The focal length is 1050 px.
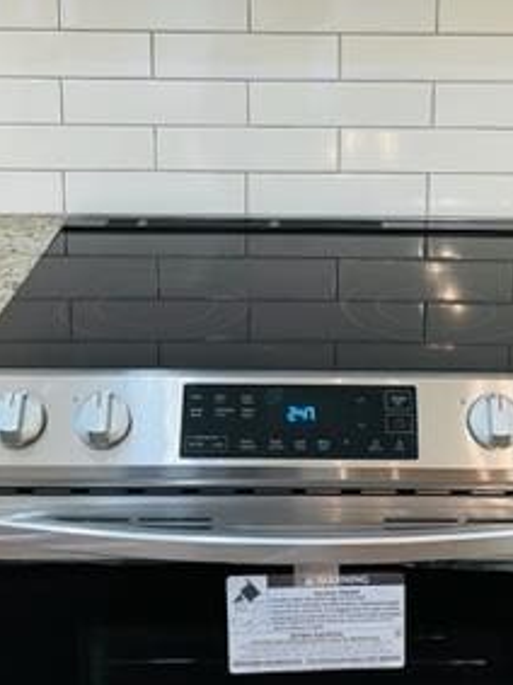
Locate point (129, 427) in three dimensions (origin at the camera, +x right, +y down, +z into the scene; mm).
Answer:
(-146, 94, 1254)

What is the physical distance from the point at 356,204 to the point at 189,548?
79 centimetres

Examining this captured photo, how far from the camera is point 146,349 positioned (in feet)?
4.41

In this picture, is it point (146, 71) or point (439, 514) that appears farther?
point (146, 71)

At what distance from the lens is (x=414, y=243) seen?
69.5 inches

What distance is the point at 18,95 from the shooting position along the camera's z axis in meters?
1.81

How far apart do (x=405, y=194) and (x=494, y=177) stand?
161mm

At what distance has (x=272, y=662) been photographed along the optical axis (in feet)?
4.37

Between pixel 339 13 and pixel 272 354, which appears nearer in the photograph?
pixel 272 354

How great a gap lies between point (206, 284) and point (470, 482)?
20.7 inches

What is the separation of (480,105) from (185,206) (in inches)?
21.7

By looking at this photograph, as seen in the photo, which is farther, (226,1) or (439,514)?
(226,1)

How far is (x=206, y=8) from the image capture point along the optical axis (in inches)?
68.5

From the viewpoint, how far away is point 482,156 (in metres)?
1.81

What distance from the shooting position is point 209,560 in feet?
4.20

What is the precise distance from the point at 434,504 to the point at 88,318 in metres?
0.52

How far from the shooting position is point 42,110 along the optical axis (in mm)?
1813

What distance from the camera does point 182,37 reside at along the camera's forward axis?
69.2 inches

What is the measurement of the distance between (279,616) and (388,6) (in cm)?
100

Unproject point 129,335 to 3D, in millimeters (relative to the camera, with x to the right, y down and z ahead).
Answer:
(-165, -12, 1391)

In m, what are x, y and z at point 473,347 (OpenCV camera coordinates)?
(0.28, 0.01, 1.35)
